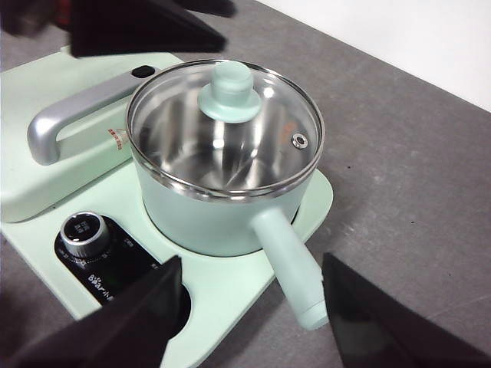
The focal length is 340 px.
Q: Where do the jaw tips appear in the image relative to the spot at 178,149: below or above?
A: In the image, the jaw tips are below the spot at 178,149.
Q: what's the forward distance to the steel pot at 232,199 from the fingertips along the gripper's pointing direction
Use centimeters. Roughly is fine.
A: Roughly 11 centimeters.
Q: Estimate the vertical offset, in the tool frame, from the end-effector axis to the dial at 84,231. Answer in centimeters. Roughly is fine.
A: It's 6 centimeters down in the gripper's frame.
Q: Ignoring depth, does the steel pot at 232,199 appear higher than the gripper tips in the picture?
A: Yes.
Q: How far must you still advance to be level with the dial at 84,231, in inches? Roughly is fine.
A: 5 inches along the approach axis.
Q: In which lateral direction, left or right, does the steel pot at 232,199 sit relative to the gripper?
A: Left, I think.
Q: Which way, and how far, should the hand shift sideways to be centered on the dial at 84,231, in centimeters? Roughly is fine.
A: I'd say 13 centimeters to the left.
